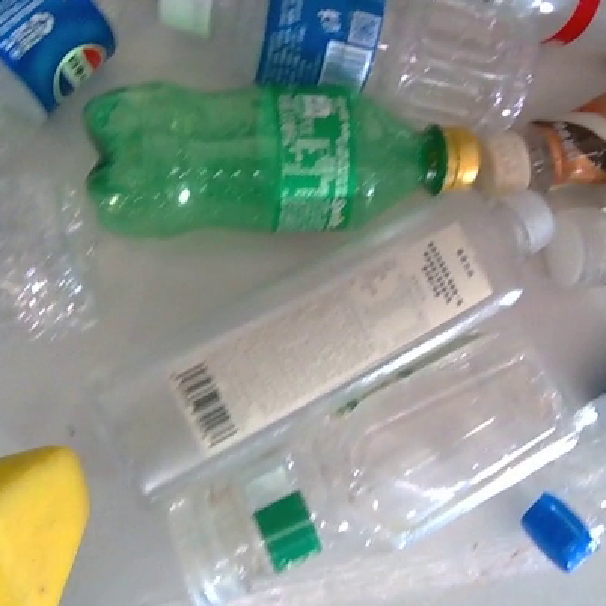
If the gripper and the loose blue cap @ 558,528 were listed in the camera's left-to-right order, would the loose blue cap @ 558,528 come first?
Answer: no
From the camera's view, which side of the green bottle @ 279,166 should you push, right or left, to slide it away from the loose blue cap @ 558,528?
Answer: right
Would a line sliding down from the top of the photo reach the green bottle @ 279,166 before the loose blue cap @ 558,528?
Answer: yes
